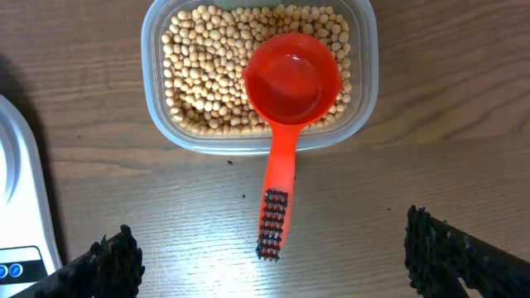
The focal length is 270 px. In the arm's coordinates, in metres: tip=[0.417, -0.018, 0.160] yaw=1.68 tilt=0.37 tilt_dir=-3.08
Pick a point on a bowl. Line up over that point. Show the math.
Bowl: pixel (317, 137)
Where the gripper would land: (260, 190)
Gap right in the image ≈ 0.041 m
Gap up in the image ≈ 0.037 m
Image right, in the arm's axes = (cos(yaw), sin(yaw)) = (cos(1.68), sin(1.68)) = (-0.109, 0.994)
Image up, in the arm's axes = (-sin(yaw), cos(yaw)) = (-0.994, -0.109)
Move = gap right × image right + gap up × image up = 0.041 × (-0.109, 0.994) + 0.037 × (-0.994, -0.109) = (-0.041, 0.037) m
Goal = tip + move = (0.417, -0.018) + (-0.041, 0.037) = (0.376, 0.019) m
Distance to move = √((-0.041)² + 0.037²) = 0.055 m
Already lined up (within 0.02 m)? 0.055 ≥ 0.02, so no
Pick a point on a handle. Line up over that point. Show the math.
Handle: pixel (278, 182)
Where the gripper would land: (260, 190)
Gap right in the image ≈ 0.012 m
Gap up in the image ≈ 0.006 m
Image right, in the arm's axes = (cos(yaw), sin(yaw)) = (cos(1.68), sin(1.68)) = (-0.109, 0.994)
Image up, in the arm's axes = (-sin(yaw), cos(yaw)) = (-0.994, -0.109)
Move = gap right × image right + gap up × image up = 0.012 × (-0.109, 0.994) + 0.006 × (-0.994, -0.109) = (-0.007, 0.011) m
Goal = tip + move = (0.417, -0.018) + (-0.007, 0.011) = (0.410, -0.007) m
Distance to move = √((-0.007)² + 0.011²) = 0.013 m
Already lined up (within 0.02 m)? 0.013 < 0.02, so yes
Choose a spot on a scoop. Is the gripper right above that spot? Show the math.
Scoop: pixel (293, 85)
Where the gripper would land: (260, 190)
Gap right in the image ≈ 0.023 m
Gap up in the image ≈ 0.074 m
Image right, in the arm's axes = (cos(yaw), sin(yaw)) = (cos(1.68), sin(1.68)) = (-0.109, 0.994)
Image up, in the arm's axes = (-sin(yaw), cos(yaw)) = (-0.994, -0.109)
Move = gap right × image right + gap up × image up = 0.023 × (-0.109, 0.994) + 0.074 × (-0.994, -0.109) = (-0.076, 0.015) m
Goal = tip + move = (0.417, -0.018) + (-0.076, 0.015) = (0.341, -0.003) m
Distance to move = √((-0.076)² + 0.015²) = 0.077 m
Lined up (within 0.02 m)? 0.077 ≥ 0.02, so no
